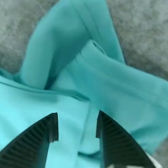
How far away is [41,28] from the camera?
0.11 meters

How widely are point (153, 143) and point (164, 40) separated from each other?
0.08 meters

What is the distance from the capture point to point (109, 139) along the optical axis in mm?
101

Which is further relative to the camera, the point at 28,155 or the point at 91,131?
the point at 91,131

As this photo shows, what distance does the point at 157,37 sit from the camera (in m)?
0.14

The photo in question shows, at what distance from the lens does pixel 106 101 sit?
0.430 feet

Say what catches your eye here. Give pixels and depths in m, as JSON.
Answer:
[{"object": "teal shirt", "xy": [132, 95], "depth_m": 0.127}]

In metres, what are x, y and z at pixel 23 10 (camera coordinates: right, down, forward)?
(-0.047, -0.057, 0.136)

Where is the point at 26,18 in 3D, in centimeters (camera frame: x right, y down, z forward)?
(-4.4, -5.0, 13.7)

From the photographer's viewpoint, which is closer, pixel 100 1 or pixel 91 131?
pixel 100 1

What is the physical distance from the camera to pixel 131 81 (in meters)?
0.12

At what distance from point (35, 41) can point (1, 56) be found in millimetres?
47

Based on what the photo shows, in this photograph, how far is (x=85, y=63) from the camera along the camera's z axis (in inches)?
4.89

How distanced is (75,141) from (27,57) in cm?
7.2

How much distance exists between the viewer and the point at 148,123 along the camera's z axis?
0.14 meters

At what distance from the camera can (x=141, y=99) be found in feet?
0.42

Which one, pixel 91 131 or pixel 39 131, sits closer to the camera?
pixel 39 131

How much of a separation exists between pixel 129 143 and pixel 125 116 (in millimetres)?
36
